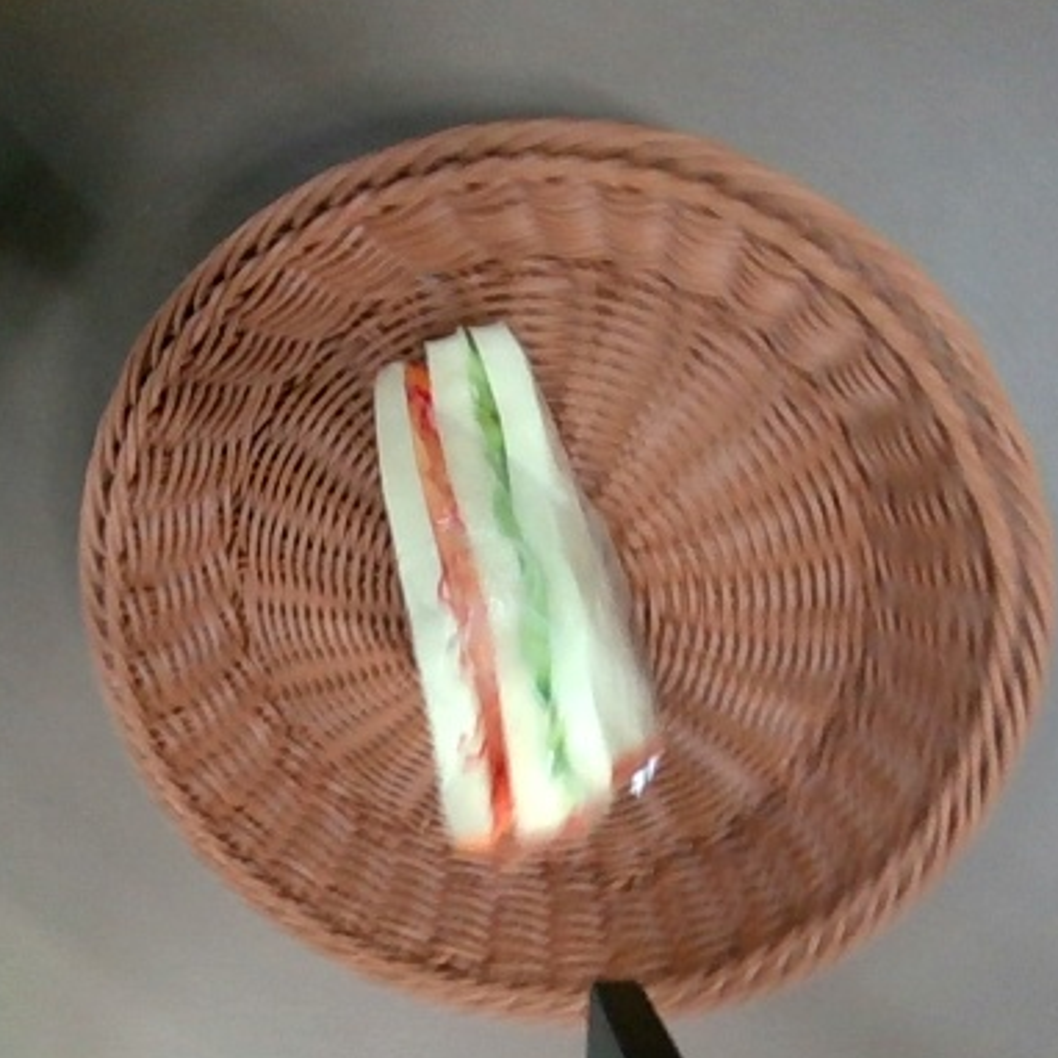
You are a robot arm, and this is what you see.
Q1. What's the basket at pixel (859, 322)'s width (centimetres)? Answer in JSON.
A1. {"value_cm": 29}

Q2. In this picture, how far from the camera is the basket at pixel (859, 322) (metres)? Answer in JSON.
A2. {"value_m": 0.29}

